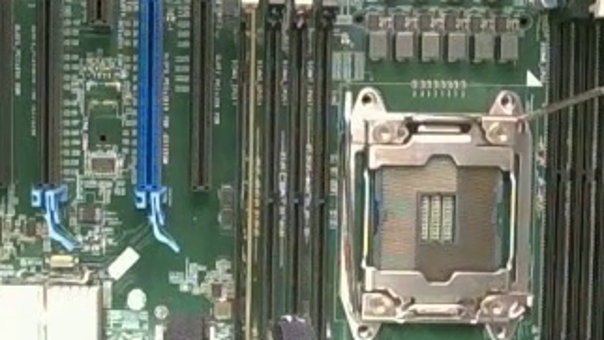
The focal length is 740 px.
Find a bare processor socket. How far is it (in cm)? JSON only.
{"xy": [434, 207], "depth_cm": 29.6}
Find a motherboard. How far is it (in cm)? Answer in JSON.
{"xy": [89, 124], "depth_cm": 30.0}
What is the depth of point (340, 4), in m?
0.296
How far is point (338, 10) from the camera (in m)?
0.296
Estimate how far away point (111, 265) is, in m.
0.300
